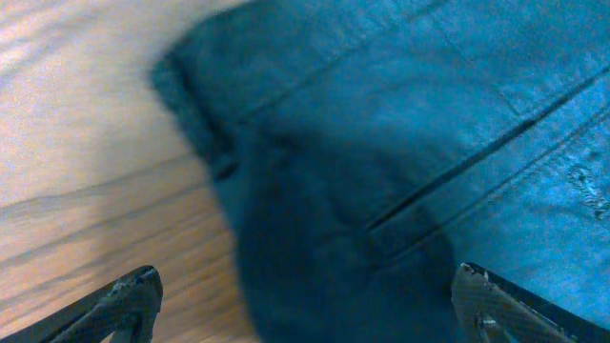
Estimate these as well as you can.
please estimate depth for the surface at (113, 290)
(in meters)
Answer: The surface at (113, 290) sits about 0.074m away.
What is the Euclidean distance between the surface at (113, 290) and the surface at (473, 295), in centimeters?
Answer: ~9.3cm
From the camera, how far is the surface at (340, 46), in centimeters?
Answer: 13.0cm or so.
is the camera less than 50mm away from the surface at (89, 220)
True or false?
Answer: false
